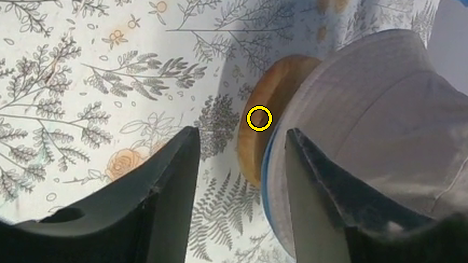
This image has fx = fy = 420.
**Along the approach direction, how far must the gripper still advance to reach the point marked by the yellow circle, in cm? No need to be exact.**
15

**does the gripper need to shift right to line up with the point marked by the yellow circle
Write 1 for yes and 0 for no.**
1

